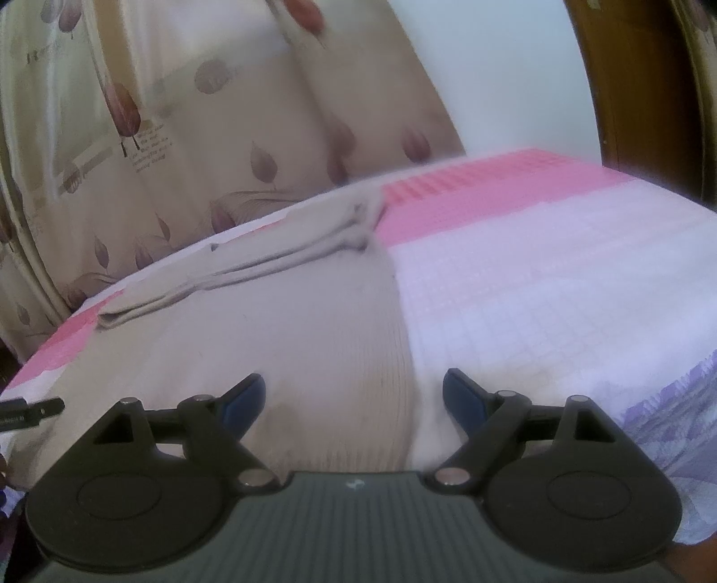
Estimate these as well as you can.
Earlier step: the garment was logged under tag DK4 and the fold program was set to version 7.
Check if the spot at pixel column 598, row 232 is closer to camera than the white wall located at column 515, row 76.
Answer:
yes
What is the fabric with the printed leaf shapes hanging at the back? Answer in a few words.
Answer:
A beige patterned curtain.
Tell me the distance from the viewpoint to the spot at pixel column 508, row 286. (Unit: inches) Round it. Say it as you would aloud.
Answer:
eight inches
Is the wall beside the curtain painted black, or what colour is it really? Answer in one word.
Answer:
White
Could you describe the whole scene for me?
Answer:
A greyish-beige piece of clothing lies spread out on a bed covered with a pink and white cloth. Behind it are a curtain printed with leaf shapes, a pale wall and some brown wood. The dark fingers of a gripper show at the bottom of the view.
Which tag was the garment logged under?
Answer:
The garment was logged under tag DK4.
